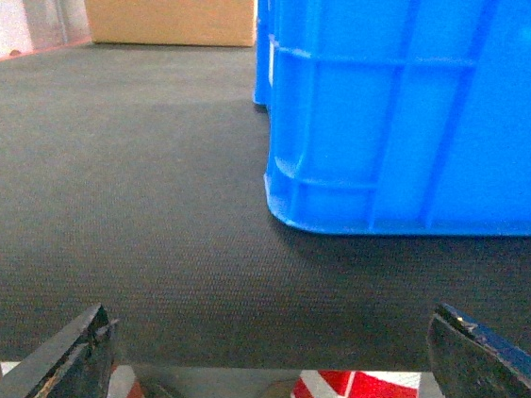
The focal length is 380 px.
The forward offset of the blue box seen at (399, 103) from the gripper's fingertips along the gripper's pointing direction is 10 centimetres.
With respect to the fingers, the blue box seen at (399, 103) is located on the right.
